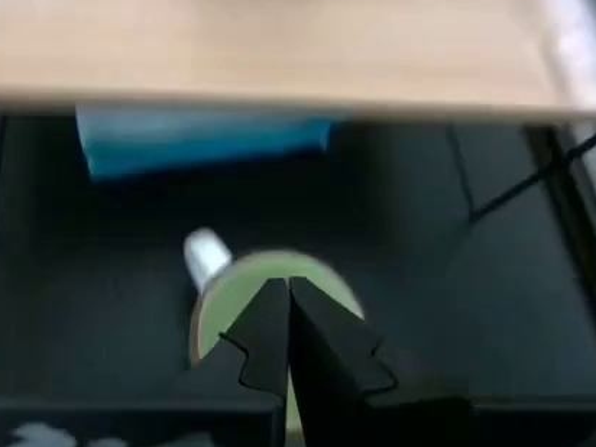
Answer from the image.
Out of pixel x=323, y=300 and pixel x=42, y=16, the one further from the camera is pixel x=42, y=16.
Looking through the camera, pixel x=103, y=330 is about 30.6 cm away.
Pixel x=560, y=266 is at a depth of 42.3 cm.
